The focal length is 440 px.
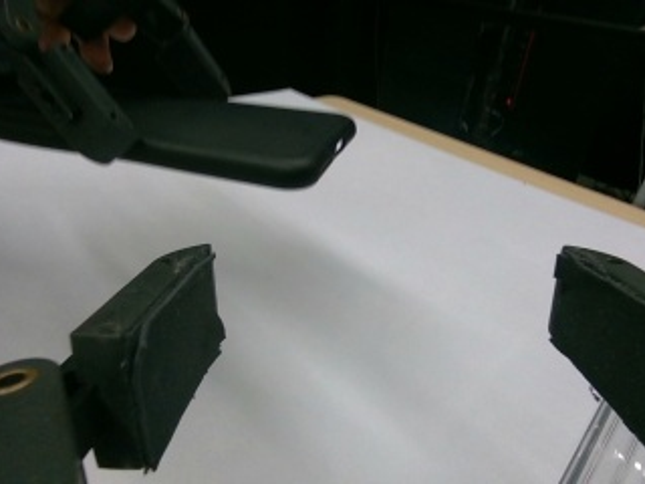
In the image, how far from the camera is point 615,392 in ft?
0.254

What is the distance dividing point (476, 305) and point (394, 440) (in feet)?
0.381

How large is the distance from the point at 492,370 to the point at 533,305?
71mm

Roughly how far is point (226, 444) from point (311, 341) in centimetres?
7.3

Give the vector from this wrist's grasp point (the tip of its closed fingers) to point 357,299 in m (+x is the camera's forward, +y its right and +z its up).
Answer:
(0.171, 0.008, -0.031)

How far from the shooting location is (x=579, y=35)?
954mm

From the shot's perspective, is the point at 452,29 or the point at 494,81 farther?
the point at 494,81

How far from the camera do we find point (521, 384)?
0.751ft

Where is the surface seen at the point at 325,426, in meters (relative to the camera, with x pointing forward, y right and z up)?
(0.205, 0.002, -0.087)

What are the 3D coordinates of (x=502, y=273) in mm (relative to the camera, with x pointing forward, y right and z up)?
(311, 131, -23)

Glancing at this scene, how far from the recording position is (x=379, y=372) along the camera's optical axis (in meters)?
0.233

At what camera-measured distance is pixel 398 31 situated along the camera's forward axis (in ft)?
5.186

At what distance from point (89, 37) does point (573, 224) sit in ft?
1.244

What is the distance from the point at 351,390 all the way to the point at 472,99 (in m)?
1.856

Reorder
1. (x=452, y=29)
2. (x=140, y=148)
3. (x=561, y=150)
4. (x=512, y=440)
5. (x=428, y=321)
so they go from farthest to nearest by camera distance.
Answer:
1. (x=561, y=150)
2. (x=452, y=29)
3. (x=428, y=321)
4. (x=512, y=440)
5. (x=140, y=148)

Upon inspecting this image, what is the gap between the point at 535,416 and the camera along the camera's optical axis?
21.2 centimetres

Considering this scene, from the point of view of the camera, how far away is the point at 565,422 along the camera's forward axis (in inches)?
8.24

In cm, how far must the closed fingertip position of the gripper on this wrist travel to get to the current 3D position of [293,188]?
6.3

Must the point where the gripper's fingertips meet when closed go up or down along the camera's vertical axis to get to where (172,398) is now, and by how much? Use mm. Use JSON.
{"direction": "down", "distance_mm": 20}

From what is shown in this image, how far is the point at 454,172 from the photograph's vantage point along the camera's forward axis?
0.456 meters

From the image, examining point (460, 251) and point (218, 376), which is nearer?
point (218, 376)

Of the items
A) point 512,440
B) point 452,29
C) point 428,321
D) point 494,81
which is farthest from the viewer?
point 494,81

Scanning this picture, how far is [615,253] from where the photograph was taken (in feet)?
1.116

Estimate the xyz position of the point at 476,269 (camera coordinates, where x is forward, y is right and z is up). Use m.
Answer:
(0.314, 0.113, -0.020)

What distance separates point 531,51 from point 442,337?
1954 mm

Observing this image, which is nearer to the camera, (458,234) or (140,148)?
(140,148)

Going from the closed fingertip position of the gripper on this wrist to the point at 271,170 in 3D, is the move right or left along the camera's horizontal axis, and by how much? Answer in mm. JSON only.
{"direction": "left", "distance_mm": 34}
